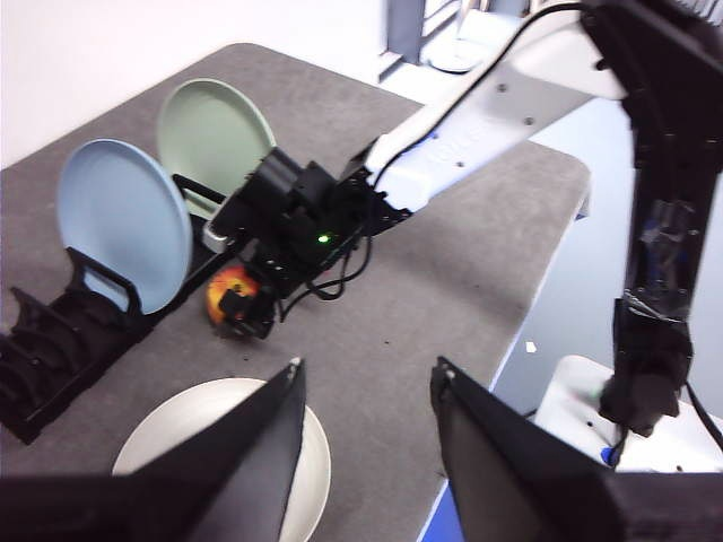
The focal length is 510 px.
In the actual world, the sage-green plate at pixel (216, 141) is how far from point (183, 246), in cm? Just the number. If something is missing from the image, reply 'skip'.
19.5
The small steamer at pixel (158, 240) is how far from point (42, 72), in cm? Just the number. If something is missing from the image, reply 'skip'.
skip
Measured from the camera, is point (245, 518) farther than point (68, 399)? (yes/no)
no
